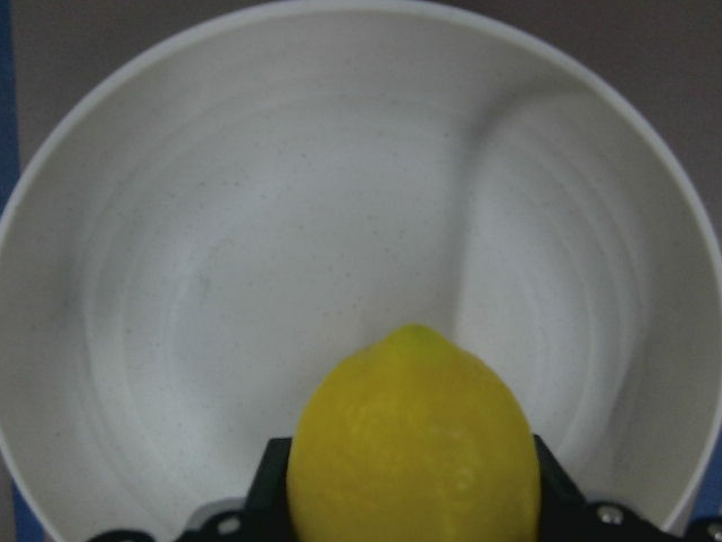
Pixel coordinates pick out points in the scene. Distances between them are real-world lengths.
Question: Distance of the spot at pixel (192,192) relative to the spot at pixel (693,298)?
Answer: About 5.4 inches.

Question: Report the depth value at the spot at pixel (192,192).
Answer: About 5.8 inches.

Question: What's the depth to the spot at pixel (693,298)?
Answer: About 5.4 inches.

